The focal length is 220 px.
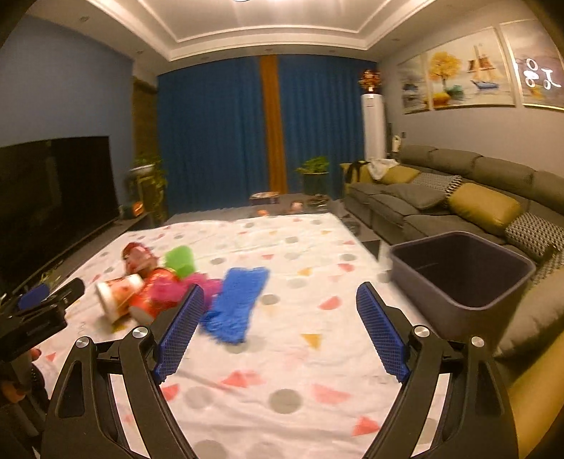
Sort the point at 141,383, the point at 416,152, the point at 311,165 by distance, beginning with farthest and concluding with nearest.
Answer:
the point at 416,152, the point at 311,165, the point at 141,383

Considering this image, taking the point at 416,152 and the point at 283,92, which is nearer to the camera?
the point at 416,152

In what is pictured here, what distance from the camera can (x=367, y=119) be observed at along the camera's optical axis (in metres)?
2.92

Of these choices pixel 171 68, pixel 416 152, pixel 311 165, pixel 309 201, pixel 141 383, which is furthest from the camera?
pixel 171 68

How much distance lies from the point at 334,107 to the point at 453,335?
354.1 cm

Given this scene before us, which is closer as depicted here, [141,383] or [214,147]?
[141,383]

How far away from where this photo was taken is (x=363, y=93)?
2.96 meters

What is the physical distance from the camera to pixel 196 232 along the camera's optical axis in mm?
638

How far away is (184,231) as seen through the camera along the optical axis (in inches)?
25.74

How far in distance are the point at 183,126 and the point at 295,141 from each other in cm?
176.5

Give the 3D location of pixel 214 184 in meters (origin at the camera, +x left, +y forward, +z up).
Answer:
(1.031, 3.249, 0.694)

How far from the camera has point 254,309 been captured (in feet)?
1.04

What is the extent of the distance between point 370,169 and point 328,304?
105.11 inches

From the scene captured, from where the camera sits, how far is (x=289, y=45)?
2388 mm

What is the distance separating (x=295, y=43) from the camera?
2.32 metres

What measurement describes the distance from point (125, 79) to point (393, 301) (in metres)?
3.25

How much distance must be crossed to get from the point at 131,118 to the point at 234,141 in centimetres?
158.4

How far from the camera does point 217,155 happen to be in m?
3.12

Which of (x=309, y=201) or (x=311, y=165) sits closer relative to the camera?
(x=309, y=201)

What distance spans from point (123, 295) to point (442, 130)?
289.8 centimetres

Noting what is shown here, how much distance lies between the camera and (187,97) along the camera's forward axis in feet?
9.13

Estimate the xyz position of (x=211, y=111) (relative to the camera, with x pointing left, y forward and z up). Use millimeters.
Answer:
(1070, 2905, 1787)

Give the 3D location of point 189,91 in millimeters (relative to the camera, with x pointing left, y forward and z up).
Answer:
(1436, 2754, 2160)
